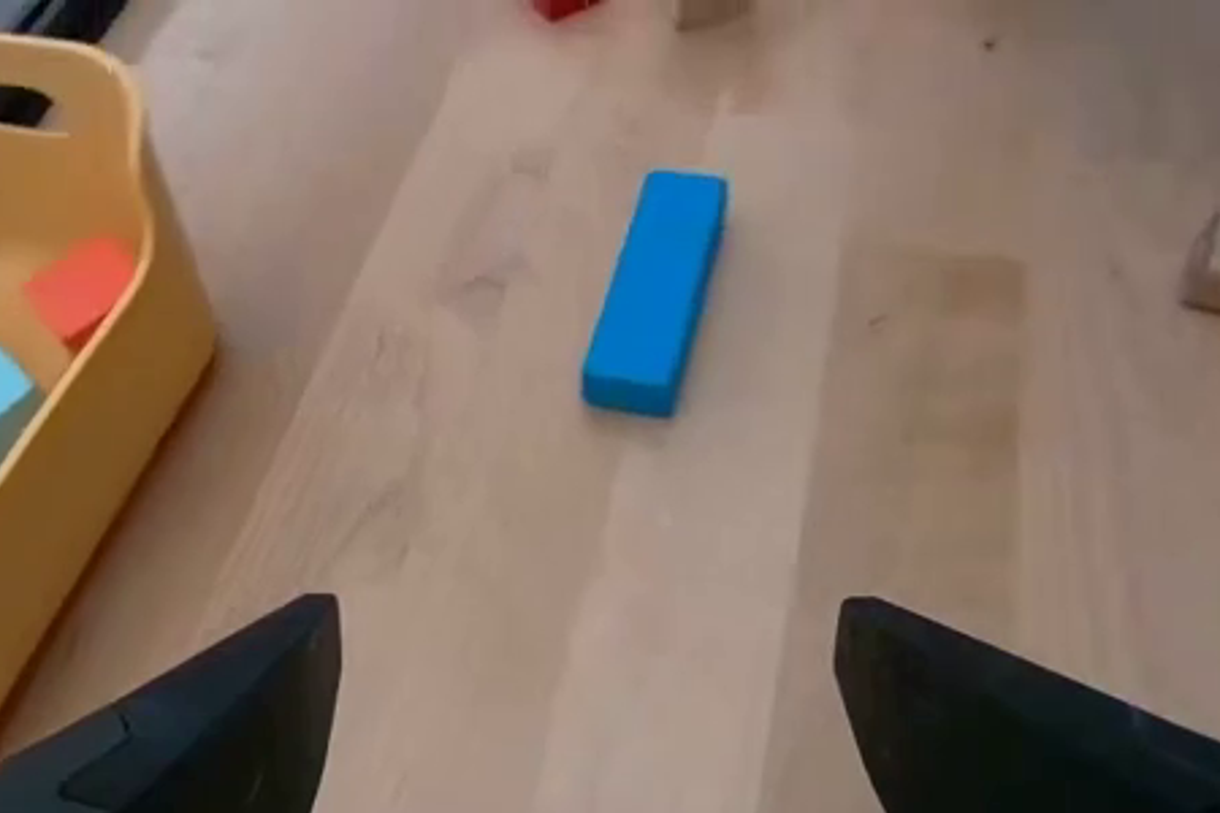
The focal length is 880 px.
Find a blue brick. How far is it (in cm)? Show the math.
Pixel: (649, 321)
Edges: (613, 279), (699, 303)
Size in pixels = sqrt((699 - 613)^2 + (303 - 279)^2) = 89 px
True size ≈ 2.4 cm
Distance from the camera = focal length * true size / size in pixels = 880 * 2.4 / 89 = 23.7 cm
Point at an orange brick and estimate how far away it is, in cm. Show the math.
Pixel: (77, 288)
Edges: (45, 324), (124, 245)
Size in pixels = sqrt((124 - 45)^2 + (324 - 245)^2) = 112 px
True size ≈ 3.0 cm
Distance from the camera = focal length * true size / size in pixels = 880 * 3.0 / 112 = 23.6 cm
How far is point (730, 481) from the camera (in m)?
0.222
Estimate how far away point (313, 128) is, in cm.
31.1
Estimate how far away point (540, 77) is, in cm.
30.7
